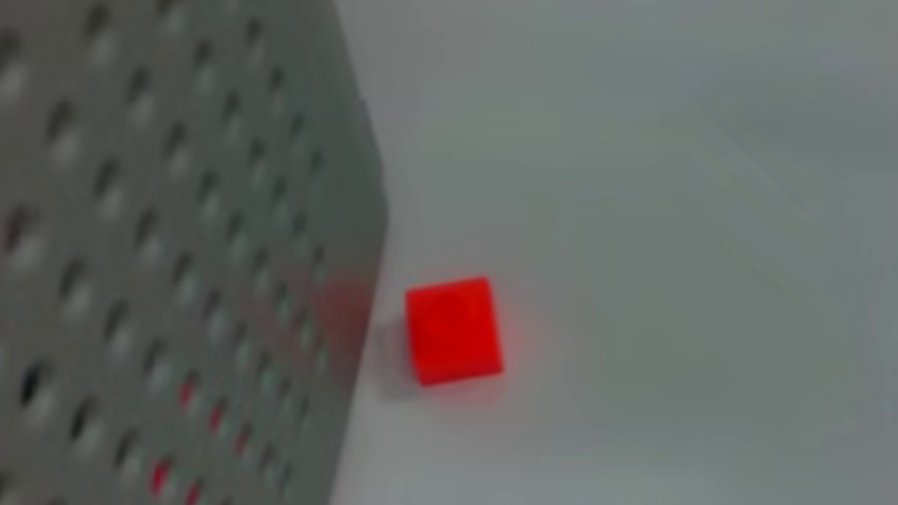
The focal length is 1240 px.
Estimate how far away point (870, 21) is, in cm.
25.0
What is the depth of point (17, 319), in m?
0.11
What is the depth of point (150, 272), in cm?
13.1
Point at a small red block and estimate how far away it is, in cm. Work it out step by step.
Location: (451, 315)
Edge pixels: (445, 285), (460, 378)
Span in the image = √((460 - 445)² + (378 - 285)²) = 94 px
Real span ≈ 1.7 cm
Distance = focal length · real span / span in the image = 1240 · 1.7 / 94 = 22.4 cm
